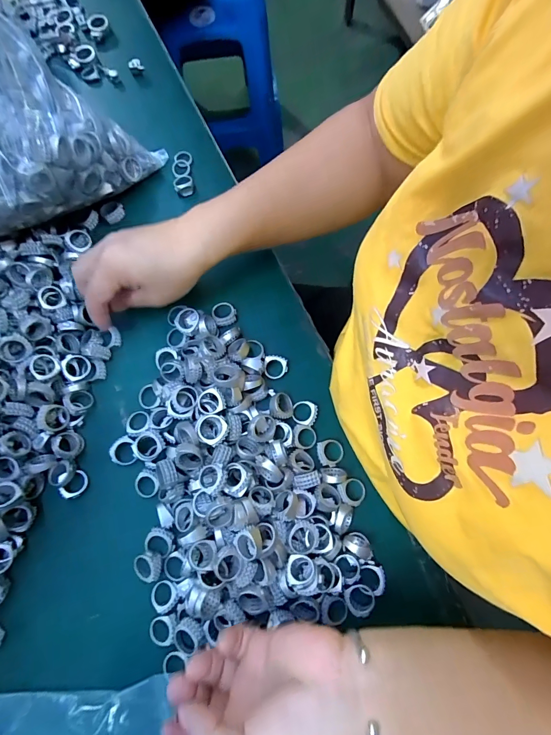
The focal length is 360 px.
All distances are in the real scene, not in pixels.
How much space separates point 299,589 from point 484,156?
29.5 centimetres

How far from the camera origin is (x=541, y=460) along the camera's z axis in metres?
0.142

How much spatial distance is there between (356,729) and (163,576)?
0.606 feet

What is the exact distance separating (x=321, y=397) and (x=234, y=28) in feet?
3.247

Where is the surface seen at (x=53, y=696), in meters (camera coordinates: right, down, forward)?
(-0.169, 0.251, 0.276)

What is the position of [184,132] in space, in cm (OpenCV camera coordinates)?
(-10.5, -27.2, 41.8)

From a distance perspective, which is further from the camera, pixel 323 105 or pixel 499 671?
pixel 323 105

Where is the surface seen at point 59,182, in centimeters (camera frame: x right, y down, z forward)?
(-18.9, -16.2, 31.7)

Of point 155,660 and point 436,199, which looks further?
point 155,660

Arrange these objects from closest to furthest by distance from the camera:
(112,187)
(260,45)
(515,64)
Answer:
(515,64)
(112,187)
(260,45)

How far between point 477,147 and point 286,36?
1624 mm

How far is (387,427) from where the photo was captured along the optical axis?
0.219 m

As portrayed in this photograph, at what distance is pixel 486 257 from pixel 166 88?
0.463 metres

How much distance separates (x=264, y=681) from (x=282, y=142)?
54.89 inches

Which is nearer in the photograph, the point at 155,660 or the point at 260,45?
the point at 155,660

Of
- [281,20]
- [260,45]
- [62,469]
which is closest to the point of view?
[62,469]

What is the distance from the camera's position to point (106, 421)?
346 mm

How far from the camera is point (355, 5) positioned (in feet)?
3.909

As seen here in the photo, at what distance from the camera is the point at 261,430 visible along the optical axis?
0.318m

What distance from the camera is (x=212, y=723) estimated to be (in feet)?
0.656

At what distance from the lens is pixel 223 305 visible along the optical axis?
0.367 m

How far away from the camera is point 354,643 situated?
21.6 cm

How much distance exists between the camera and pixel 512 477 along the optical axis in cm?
15.0
